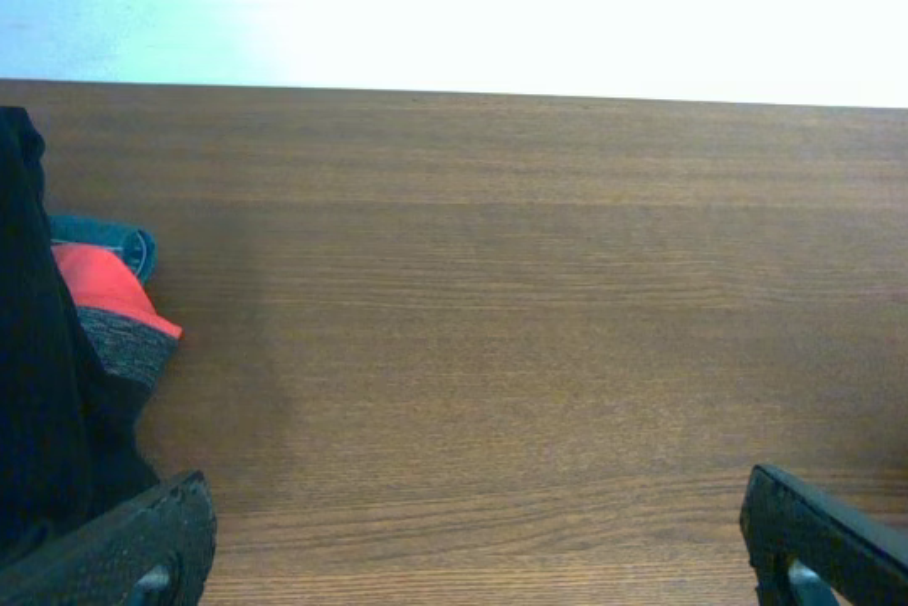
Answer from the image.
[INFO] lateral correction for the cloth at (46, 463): left
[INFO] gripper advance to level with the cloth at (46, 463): 4.1 in
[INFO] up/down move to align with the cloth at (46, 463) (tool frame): down 3.5 in
